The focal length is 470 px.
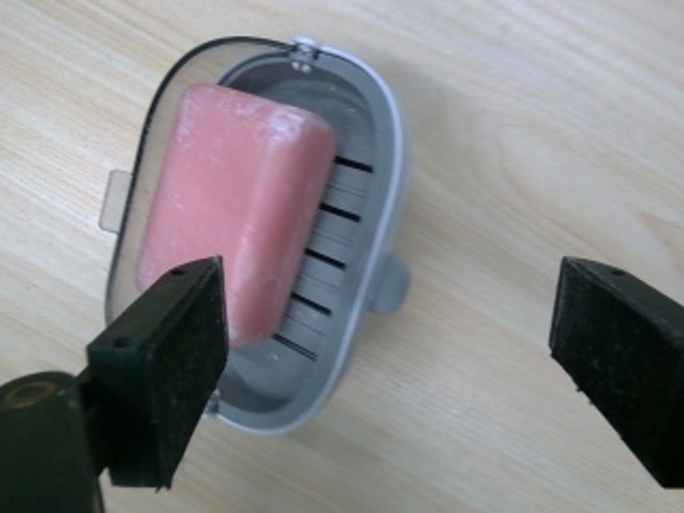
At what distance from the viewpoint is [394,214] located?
0.156 meters

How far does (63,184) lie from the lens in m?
0.209

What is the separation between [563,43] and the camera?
184 millimetres

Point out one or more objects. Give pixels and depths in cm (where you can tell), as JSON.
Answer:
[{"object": "pink soap", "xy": [234, 201], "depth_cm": 16.4}, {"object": "grey dish", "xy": [381, 161]}]

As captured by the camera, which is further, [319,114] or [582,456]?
[582,456]

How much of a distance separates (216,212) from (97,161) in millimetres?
79

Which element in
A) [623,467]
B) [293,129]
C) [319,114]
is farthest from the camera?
[623,467]

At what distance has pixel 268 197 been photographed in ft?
0.527

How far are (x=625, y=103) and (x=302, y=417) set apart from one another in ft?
0.579

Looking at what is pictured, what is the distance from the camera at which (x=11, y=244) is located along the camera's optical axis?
0.704 feet

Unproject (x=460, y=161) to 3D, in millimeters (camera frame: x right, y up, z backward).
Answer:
(50, 40, -193)

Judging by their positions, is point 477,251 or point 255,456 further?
point 255,456

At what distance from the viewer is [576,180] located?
0.191 metres

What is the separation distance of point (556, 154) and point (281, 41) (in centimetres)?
12.3

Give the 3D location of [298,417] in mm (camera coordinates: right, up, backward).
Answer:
(-15, -56, -163)

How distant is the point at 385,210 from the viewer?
0.154 metres

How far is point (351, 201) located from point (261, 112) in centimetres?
4.4

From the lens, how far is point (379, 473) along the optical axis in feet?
0.707
